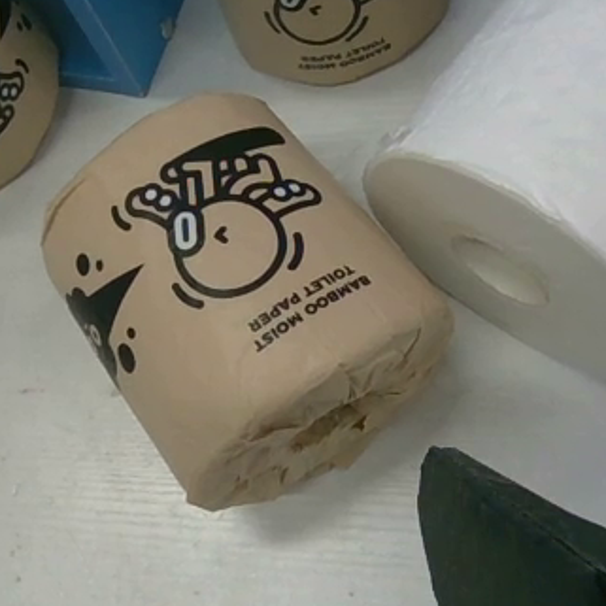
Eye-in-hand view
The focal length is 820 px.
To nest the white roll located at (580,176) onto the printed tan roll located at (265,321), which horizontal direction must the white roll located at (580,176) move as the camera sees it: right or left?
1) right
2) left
2

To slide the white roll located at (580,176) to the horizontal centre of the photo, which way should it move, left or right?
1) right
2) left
2

